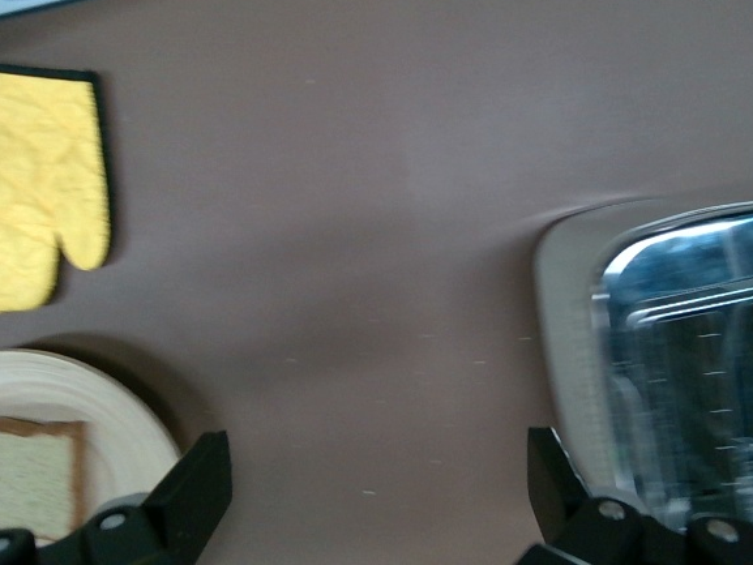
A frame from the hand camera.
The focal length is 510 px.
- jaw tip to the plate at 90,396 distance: 426mm
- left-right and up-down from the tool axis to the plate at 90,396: 287mm left, 108mm down
